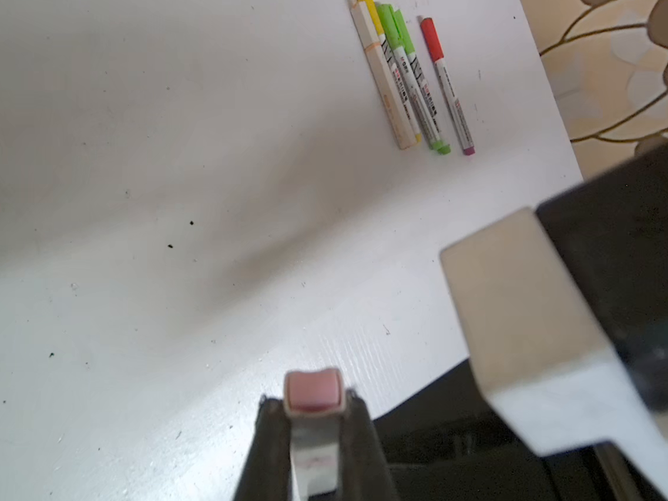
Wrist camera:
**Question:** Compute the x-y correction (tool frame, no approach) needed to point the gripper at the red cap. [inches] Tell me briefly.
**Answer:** Correction is 4.9 inches to the right and 2.2 inches up.

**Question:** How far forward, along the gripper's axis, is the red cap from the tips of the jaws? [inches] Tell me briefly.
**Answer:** 15.1 inches ahead.

